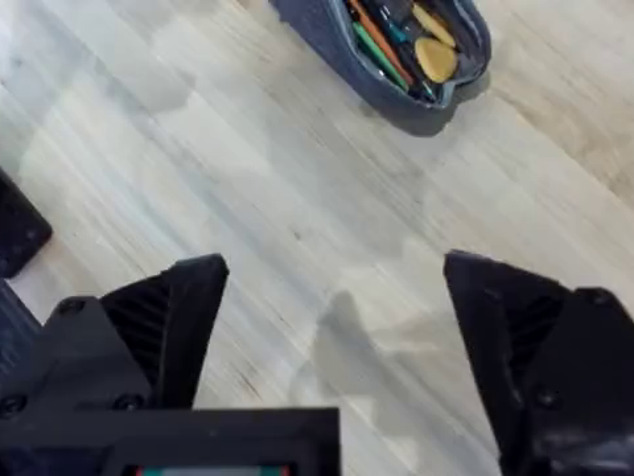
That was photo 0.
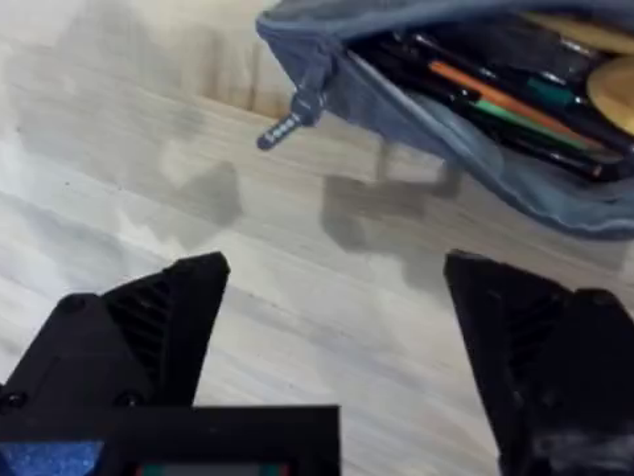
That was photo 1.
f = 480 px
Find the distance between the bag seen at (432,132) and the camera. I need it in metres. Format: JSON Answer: {"value_m": 0.210}
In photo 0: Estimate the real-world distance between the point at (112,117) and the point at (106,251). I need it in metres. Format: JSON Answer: {"value_m": 0.135}
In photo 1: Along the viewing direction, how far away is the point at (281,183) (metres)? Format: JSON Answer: {"value_m": 0.349}
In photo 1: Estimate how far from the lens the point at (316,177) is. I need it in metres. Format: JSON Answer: {"value_m": 0.339}
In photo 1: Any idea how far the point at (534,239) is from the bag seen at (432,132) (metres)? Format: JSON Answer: {"value_m": 0.131}
